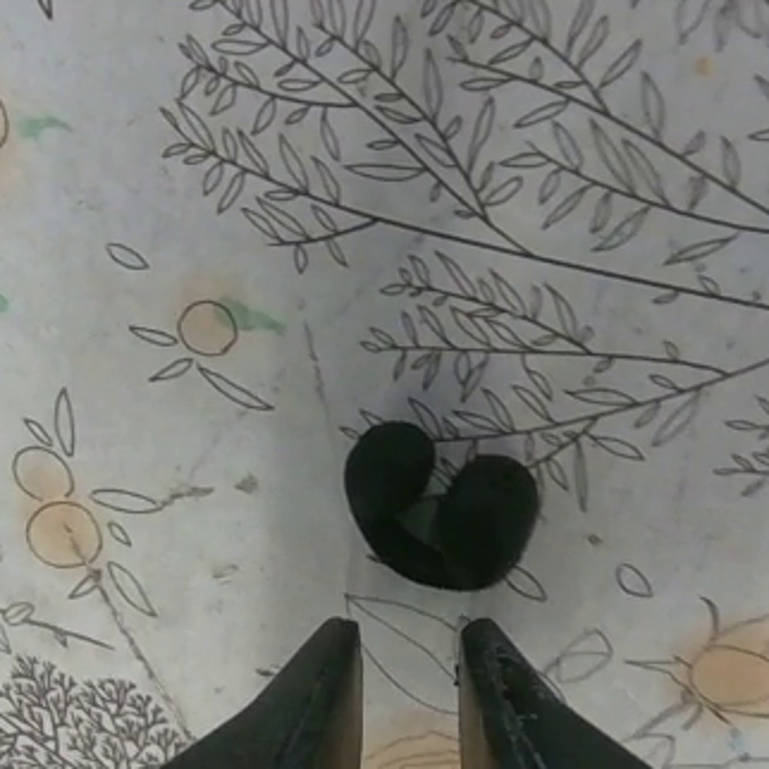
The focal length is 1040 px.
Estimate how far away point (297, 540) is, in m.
0.154
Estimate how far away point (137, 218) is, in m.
0.141
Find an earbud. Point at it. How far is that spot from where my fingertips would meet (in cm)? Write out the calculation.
Where the fingertips would meet: pixel (407, 643), depth: about 14.9 cm
Earbud: pixel (483, 517), depth: about 14.2 cm
Ahead = object depth - fingertip depth = 14.2 - 14.9 = -0.7 cm
Right of the fingertips: about 1.0 cm
Down from the fingertips: about -1.8 cm
Straight-line distance = sqrt(ahead^2 + right^2 + down^2) = sqrt((-0.7)^2 + 1.0^2 + (-1.8)^2) = 2.2 cm
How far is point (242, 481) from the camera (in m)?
0.152
